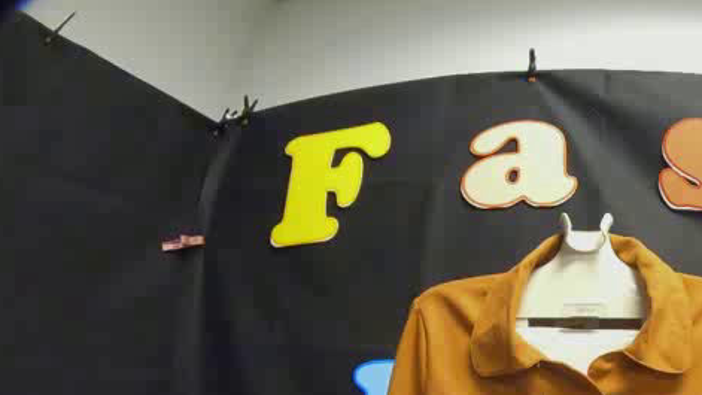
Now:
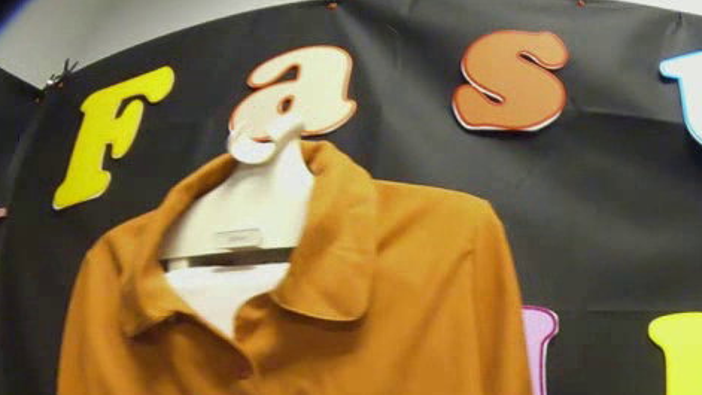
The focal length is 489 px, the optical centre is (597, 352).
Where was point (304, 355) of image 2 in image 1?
[640, 394]
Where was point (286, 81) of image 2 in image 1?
[509, 152]
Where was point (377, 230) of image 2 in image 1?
[690, 311]
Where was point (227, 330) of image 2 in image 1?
[587, 375]
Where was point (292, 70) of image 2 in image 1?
[512, 143]
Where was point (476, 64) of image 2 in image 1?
[673, 149]
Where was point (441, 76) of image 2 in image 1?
[642, 156]
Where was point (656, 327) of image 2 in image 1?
out of view
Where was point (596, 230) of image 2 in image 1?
out of view
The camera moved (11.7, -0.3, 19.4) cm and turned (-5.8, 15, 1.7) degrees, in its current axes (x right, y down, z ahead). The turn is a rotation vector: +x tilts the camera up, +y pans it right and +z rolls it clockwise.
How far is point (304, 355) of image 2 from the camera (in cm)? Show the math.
Match in image 1: (640, 394)
Lens distortion: too large to triangulate
Depth by eye ≈ 29.0 cm
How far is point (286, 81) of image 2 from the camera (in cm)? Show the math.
Match in image 1: (509, 152)
Lens distortion: too large to triangulate
Depth by eye ≈ 60.0 cm
